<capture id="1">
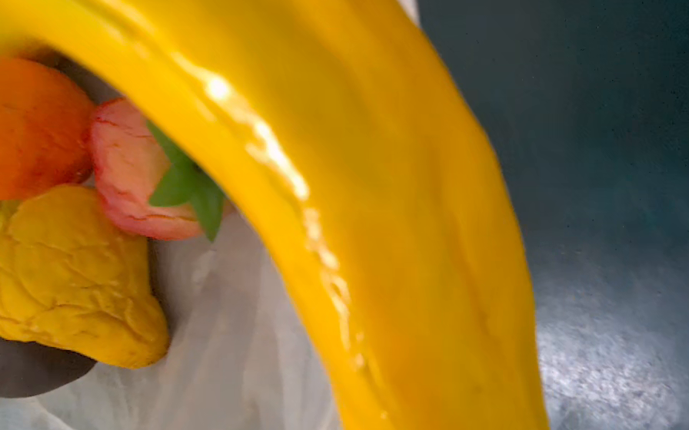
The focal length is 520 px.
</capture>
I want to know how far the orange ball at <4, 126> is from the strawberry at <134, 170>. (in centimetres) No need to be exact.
around 6 cm
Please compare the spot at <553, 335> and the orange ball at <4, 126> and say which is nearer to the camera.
the spot at <553, 335>
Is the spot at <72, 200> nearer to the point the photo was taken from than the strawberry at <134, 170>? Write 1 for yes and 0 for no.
0
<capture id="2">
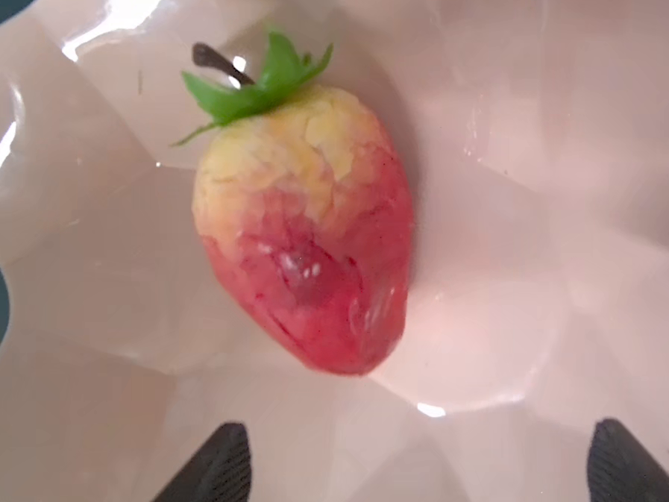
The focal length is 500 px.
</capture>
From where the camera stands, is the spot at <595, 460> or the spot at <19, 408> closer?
the spot at <595, 460>
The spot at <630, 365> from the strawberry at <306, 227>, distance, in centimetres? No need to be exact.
around 9 cm
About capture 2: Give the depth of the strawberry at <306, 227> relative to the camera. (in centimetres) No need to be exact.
around 11 cm
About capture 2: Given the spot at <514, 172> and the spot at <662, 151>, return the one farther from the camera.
the spot at <514, 172>
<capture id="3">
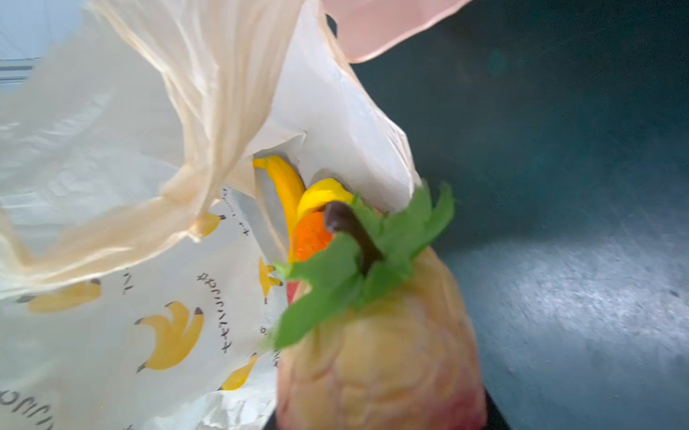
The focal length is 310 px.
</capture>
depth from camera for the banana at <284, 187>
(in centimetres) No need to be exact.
around 40 cm
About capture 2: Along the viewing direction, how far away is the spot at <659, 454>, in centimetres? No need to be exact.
around 12 cm
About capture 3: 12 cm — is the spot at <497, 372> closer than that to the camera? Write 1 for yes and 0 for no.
0
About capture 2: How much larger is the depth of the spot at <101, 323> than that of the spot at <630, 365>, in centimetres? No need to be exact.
around 5 cm
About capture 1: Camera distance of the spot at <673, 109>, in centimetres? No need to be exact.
around 15 cm
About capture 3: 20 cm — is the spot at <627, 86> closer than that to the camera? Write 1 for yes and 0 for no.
1
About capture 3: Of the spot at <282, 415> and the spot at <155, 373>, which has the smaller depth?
the spot at <282, 415>
